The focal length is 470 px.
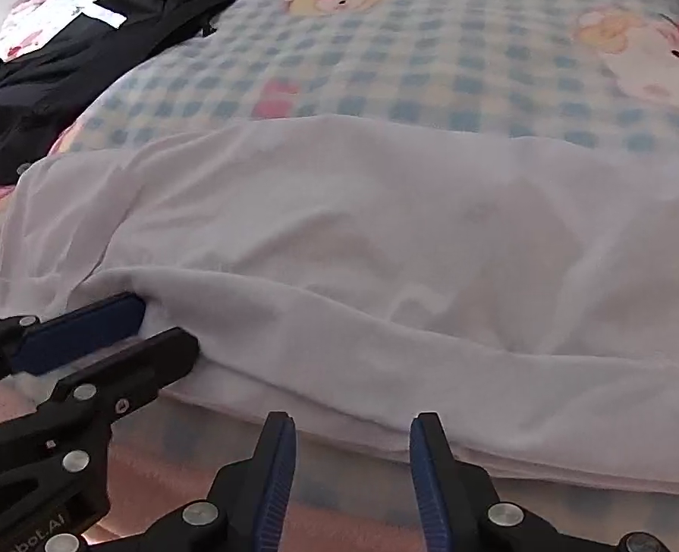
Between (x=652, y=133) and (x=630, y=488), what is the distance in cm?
17.4

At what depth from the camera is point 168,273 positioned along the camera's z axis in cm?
16.5

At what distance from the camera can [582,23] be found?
26.8 cm

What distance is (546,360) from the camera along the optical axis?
12.3 cm

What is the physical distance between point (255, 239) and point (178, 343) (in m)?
0.05

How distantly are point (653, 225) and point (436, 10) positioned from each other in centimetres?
26.2

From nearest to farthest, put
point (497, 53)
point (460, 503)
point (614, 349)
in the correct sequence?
point (460, 503)
point (614, 349)
point (497, 53)

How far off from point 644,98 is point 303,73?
0.21 meters

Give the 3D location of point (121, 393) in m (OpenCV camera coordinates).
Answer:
(-0.064, 0.033, 0.122)

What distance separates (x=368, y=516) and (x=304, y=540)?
25 mm

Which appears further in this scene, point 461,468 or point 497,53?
point 497,53

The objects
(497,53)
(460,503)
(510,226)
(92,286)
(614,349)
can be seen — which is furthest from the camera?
(497,53)

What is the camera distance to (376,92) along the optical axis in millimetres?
249

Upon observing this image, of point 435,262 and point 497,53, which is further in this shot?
point 497,53

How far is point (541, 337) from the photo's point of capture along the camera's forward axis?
12.9 centimetres

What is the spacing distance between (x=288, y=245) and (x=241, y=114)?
0.14 meters

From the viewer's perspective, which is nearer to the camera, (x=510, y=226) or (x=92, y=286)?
(x=510, y=226)

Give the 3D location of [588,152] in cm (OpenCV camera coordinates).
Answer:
(9.5, -4.9, 15.7)

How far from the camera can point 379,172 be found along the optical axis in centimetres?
17.1

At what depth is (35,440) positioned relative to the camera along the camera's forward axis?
0.312 ft

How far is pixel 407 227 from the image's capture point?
160mm

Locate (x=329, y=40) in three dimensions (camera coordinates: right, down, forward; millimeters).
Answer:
(-8, -172, 308)

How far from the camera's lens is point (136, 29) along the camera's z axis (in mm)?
411
